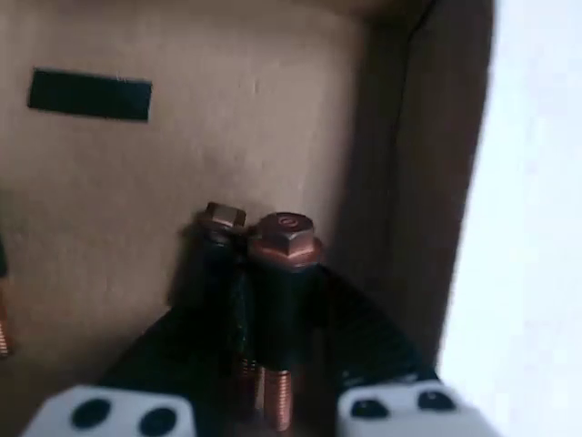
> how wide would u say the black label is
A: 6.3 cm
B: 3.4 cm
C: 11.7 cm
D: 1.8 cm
D
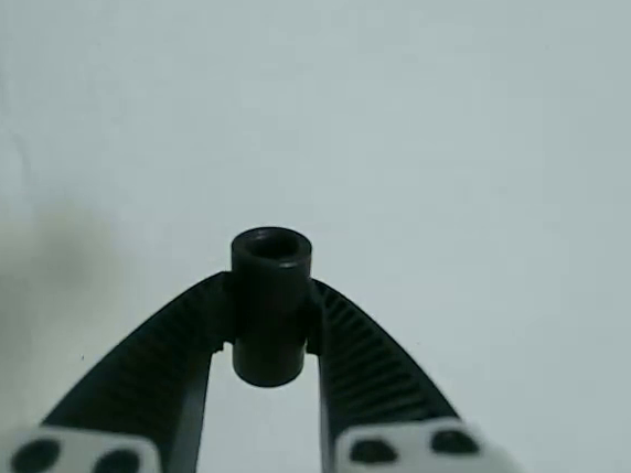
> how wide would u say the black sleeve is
2.1 cm
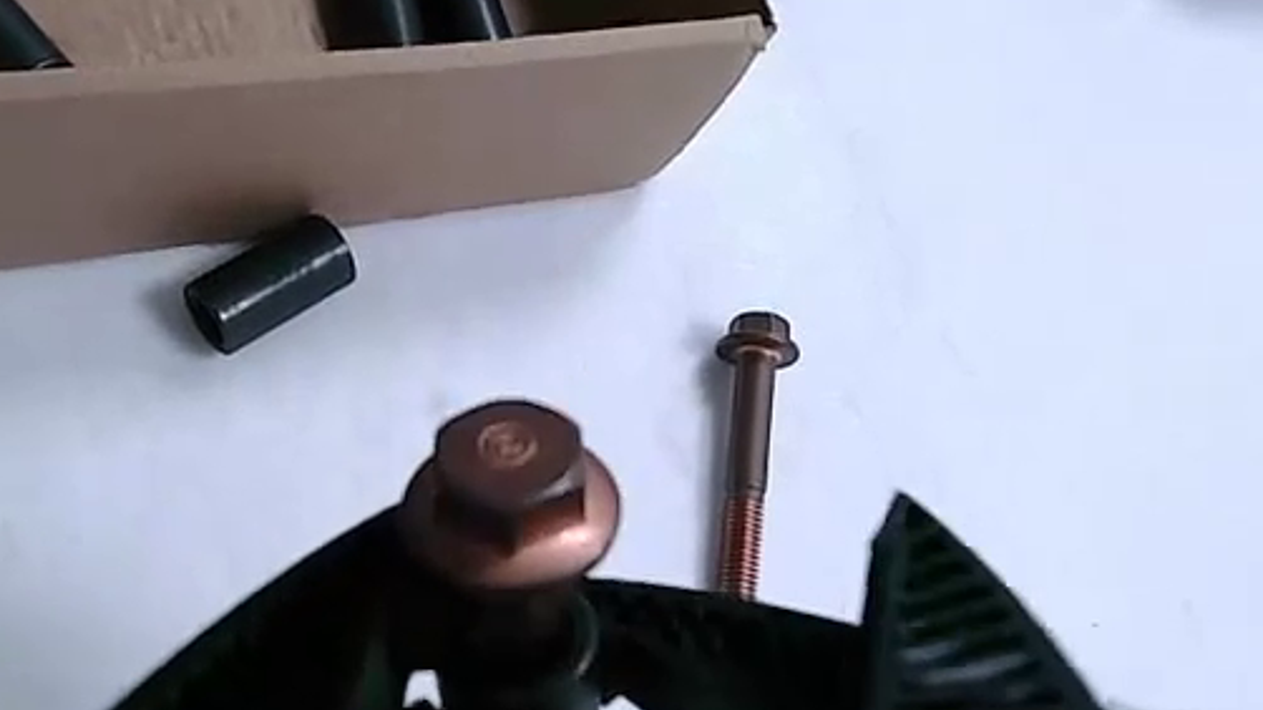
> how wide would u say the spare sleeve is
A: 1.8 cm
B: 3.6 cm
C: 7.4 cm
A
